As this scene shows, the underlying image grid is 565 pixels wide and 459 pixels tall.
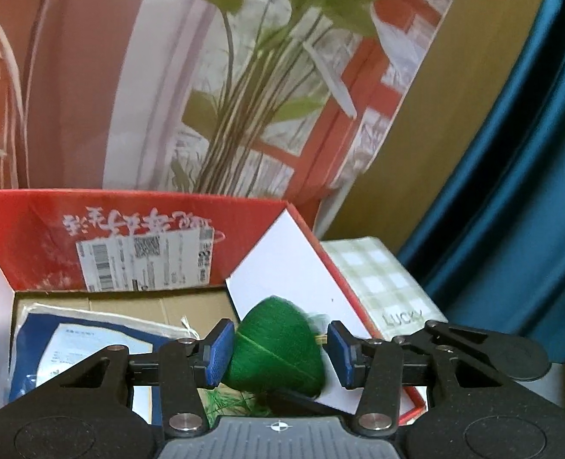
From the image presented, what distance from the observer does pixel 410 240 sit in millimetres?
740

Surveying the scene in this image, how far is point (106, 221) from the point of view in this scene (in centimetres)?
23.7

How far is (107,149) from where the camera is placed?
364 millimetres

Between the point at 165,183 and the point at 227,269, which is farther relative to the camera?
the point at 165,183

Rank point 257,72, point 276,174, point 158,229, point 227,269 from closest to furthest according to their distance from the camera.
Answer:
point 158,229 < point 227,269 < point 257,72 < point 276,174

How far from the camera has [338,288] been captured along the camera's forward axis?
25.0 centimetres

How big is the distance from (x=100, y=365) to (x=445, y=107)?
2.148 ft

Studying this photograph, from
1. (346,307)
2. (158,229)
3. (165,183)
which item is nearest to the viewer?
(346,307)

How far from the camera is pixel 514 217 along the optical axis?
479 mm

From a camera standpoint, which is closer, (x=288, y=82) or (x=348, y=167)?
(x=288, y=82)

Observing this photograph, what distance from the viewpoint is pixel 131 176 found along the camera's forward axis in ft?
1.35

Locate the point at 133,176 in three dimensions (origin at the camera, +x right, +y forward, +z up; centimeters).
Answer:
(-21.3, 41.2, 7.8)

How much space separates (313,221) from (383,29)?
0.36m

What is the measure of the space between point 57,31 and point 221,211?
28.2cm

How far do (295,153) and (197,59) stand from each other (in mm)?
214

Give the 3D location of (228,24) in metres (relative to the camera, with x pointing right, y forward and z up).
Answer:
(-0.064, 0.322, 0.251)

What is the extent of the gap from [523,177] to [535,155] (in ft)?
0.17

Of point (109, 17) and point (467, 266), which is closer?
point (109, 17)

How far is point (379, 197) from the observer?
62.8 cm

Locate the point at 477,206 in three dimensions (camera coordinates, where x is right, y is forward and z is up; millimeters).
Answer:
(438, 612, 56)

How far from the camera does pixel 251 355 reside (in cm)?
12.8

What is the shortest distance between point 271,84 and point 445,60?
33.4 cm

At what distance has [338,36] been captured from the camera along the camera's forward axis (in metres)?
0.38
